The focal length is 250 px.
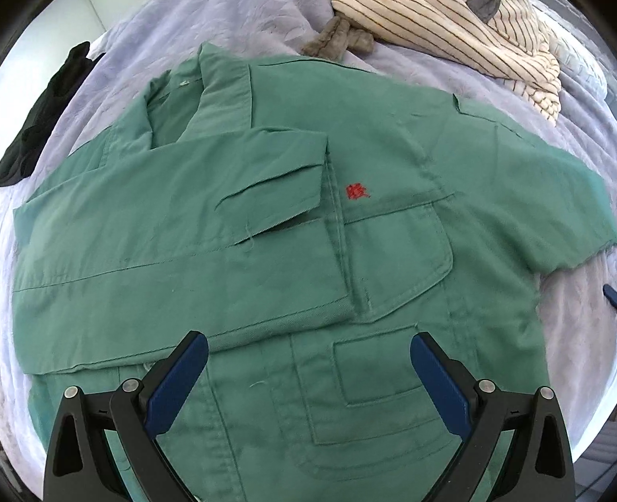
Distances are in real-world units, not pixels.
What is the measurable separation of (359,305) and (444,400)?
0.084m

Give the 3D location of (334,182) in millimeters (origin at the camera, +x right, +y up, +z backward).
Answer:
(18, 48, -166)

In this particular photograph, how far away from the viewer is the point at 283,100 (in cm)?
17.7

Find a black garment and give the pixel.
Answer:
(40, 114)

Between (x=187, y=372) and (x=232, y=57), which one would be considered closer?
(x=187, y=372)

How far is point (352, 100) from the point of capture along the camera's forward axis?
0.575ft

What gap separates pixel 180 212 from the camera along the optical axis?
0.160m

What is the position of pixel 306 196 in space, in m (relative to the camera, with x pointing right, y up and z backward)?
(-0.002, 0.036, -0.160)

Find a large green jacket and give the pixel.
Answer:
[386,238]

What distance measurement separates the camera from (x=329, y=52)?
0.203 metres

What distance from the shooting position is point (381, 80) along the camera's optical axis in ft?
0.597

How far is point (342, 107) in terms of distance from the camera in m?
0.175

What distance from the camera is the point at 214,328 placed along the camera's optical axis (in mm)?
140

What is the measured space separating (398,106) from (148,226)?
228 mm

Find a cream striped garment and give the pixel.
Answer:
(465, 34)

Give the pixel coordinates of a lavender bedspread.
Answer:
(155, 34)

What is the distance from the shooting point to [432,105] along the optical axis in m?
0.184

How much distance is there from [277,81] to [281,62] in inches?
1.11

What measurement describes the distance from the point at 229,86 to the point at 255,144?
8.1 centimetres

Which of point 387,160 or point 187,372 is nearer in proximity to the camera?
point 187,372

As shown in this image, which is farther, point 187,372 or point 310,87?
point 310,87
